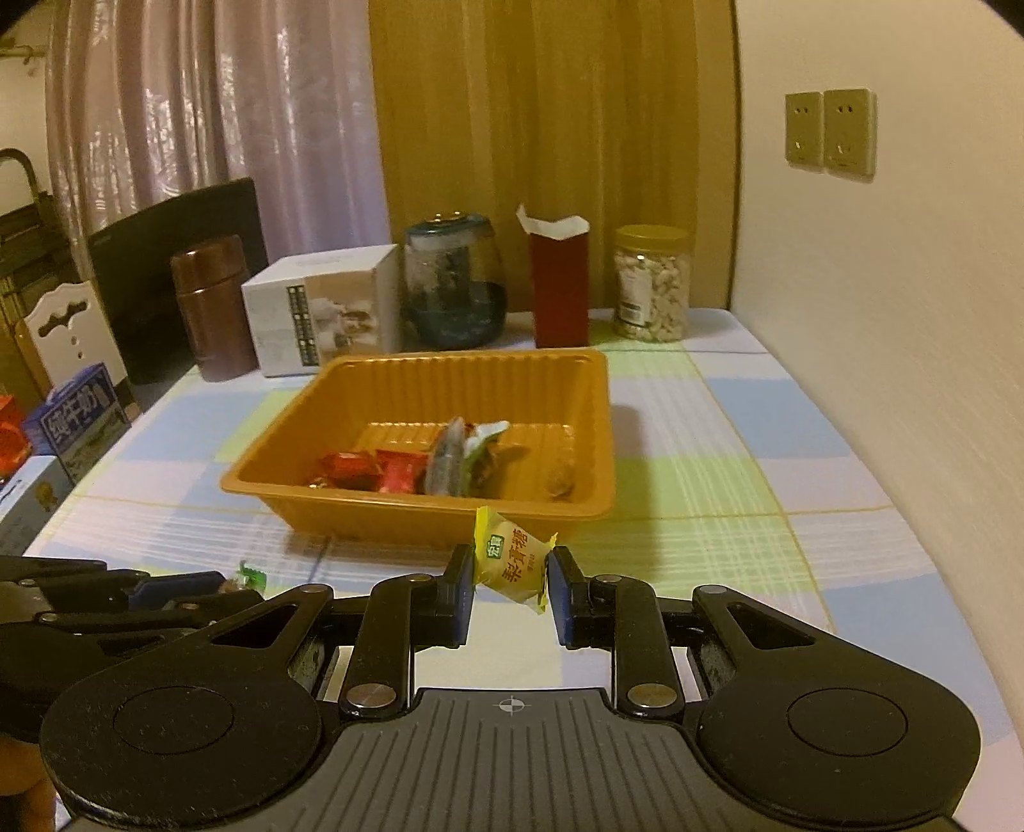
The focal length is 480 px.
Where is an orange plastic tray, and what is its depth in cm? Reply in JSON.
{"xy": [392, 402], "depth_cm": 45.9}
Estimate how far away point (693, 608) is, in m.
0.09
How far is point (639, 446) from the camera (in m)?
0.41
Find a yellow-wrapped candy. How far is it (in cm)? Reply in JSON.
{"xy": [510, 559], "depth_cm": 14.1}
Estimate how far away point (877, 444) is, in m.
0.34
